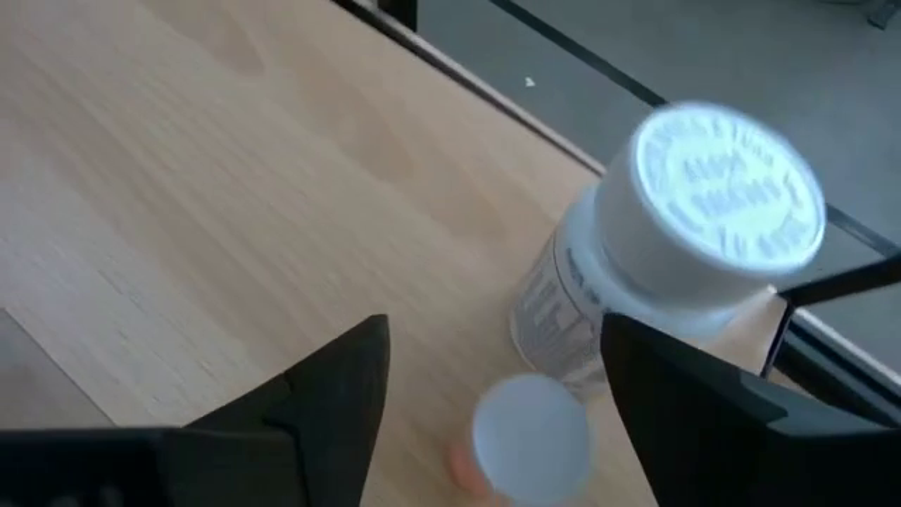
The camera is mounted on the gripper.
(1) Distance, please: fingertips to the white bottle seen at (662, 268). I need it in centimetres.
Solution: roughly 3.8 cm
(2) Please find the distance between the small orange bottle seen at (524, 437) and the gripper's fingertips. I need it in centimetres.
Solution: roughly 2.5 cm
